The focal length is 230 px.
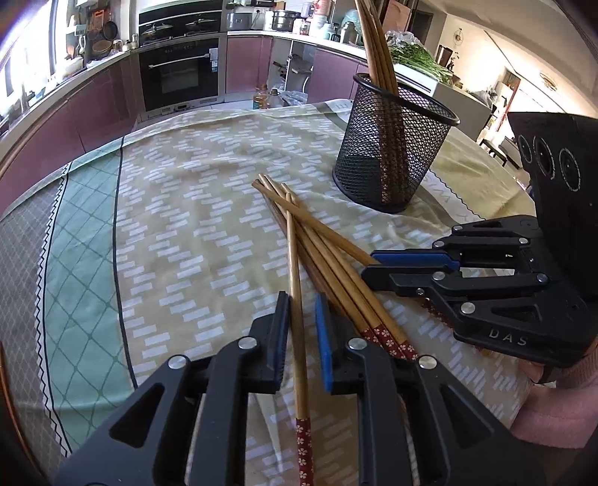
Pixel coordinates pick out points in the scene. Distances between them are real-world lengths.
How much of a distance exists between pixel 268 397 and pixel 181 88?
2.418 metres

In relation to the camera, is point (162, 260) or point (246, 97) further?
point (246, 97)

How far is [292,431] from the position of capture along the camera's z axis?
8.5 centimetres

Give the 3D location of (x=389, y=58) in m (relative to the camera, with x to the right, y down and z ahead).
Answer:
(0.077, -0.160, 0.142)

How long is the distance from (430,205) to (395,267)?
0.123 m

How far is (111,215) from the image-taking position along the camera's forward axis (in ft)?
0.461

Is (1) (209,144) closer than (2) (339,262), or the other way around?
(2) (339,262)

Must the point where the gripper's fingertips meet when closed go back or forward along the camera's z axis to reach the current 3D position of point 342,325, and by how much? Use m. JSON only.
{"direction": "back", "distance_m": 0.035}

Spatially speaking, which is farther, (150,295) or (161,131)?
(161,131)

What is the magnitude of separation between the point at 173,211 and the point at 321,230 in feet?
0.360

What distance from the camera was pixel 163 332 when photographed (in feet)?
0.341

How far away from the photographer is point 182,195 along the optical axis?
0.538ft

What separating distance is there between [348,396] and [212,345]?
0.077m

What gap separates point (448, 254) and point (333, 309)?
0.255 feet

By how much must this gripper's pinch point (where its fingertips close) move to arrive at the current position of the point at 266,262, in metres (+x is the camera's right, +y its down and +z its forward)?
(-0.021, -0.022, 0.012)

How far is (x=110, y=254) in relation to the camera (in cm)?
12.2

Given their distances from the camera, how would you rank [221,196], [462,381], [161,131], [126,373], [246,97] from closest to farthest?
[126,373], [462,381], [221,196], [161,131], [246,97]

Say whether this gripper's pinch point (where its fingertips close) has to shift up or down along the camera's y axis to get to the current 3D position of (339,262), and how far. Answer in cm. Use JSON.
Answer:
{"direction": "up", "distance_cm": 2.2}

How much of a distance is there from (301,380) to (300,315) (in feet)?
0.113

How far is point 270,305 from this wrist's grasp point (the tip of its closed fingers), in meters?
0.018

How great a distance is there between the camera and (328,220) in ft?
0.563

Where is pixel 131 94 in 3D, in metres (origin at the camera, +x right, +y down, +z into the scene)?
(-1.525, -1.328, 1.314)

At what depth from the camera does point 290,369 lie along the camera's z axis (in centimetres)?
10.6

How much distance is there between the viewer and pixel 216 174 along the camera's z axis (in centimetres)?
18.4

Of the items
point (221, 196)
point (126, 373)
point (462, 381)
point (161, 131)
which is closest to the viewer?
point (126, 373)

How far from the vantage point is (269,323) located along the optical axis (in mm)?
93

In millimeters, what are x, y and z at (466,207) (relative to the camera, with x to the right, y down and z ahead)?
(197, -41, 221)
